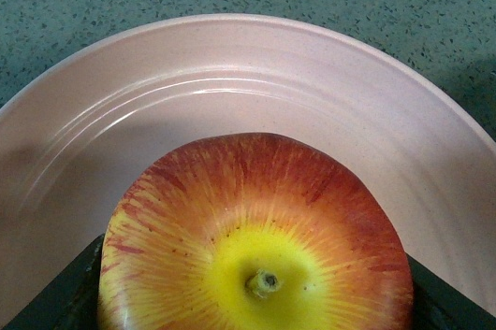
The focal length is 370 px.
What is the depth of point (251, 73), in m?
0.149
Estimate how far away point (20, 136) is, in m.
0.126
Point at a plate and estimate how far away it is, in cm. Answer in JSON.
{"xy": [87, 138], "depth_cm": 13.8}
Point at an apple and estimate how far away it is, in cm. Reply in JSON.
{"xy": [255, 259], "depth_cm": 7.2}
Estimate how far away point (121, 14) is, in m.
0.177
